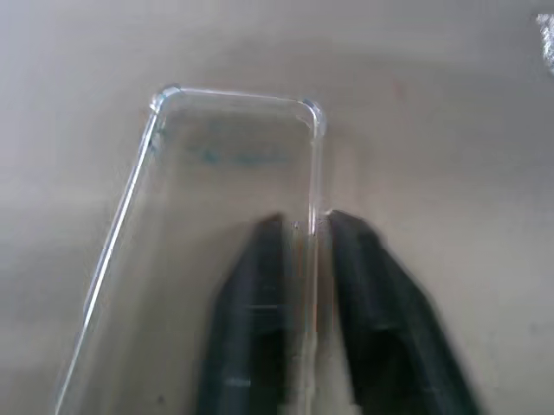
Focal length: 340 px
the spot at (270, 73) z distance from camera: 0.13 metres.
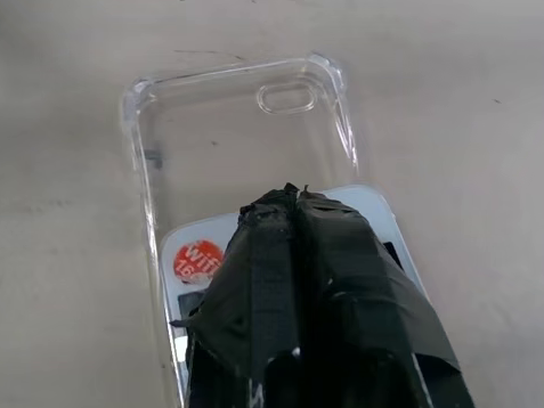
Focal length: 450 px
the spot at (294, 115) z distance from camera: 0.12 metres.
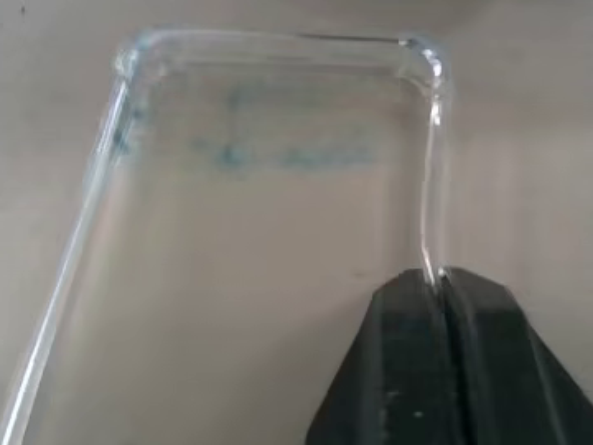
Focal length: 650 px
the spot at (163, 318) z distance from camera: 0.10 metres.
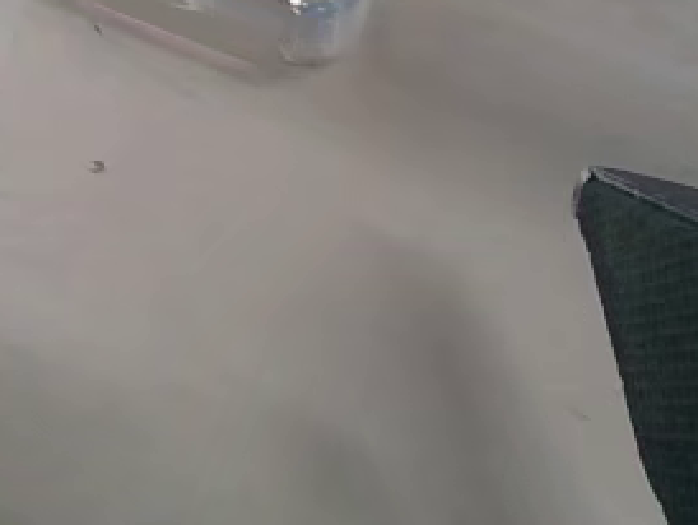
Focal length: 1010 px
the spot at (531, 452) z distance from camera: 0.11 metres.
